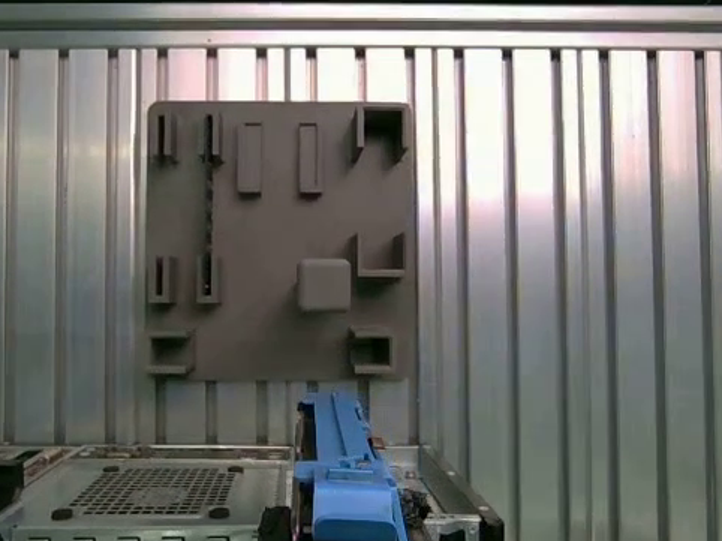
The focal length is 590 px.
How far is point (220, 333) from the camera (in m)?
0.46
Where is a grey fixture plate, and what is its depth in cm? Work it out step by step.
Position in the image: (280, 207)
Edges: (280, 102), (280, 379)
Apparent span = 379 - 102 = 277 px
True span: about 21.5 cm
Depth = focal length * true span / apparent span = 590 * 21.5 / 277 = 45.8 cm
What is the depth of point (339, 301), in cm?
32.1
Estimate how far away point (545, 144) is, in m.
0.47
